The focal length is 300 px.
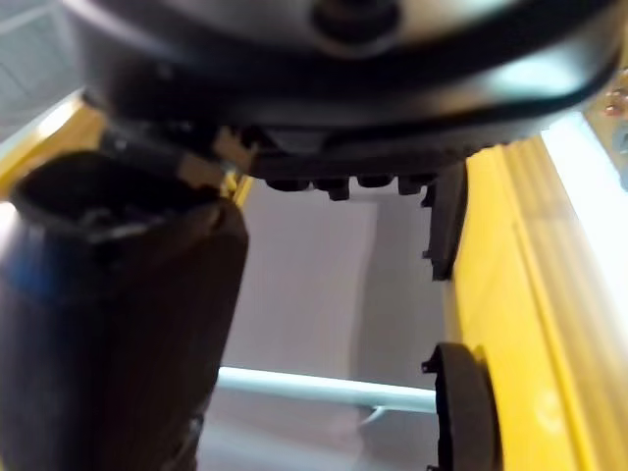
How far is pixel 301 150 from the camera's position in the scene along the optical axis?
6.1cm

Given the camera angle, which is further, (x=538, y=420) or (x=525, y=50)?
(x=538, y=420)

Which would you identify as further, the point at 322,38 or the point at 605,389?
the point at 605,389

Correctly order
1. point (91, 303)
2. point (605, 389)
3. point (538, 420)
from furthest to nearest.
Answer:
point (538, 420)
point (605, 389)
point (91, 303)

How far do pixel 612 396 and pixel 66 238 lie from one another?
21.2 cm

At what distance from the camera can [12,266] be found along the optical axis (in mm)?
37

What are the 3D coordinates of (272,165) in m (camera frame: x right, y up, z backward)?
(-0.011, 0.018, -0.070)

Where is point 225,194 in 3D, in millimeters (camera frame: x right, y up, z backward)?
(-20, 10, -61)

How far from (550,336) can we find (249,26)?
23.1cm

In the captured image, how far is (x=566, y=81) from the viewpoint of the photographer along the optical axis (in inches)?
1.83

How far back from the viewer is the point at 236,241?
0.066 metres

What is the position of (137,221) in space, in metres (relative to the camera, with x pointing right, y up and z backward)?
(-0.027, 0.003, -0.044)

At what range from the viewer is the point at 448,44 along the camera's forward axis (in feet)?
0.139

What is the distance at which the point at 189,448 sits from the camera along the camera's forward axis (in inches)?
2.98

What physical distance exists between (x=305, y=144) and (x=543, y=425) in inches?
9.28

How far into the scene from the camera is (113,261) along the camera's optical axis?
40 millimetres

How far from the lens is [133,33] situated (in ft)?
0.135

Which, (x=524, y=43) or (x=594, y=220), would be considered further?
(x=594, y=220)

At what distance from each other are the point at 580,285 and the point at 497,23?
19.8 cm

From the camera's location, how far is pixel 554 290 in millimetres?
187

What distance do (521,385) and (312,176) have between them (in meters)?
0.235

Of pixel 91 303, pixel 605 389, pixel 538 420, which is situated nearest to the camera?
pixel 91 303
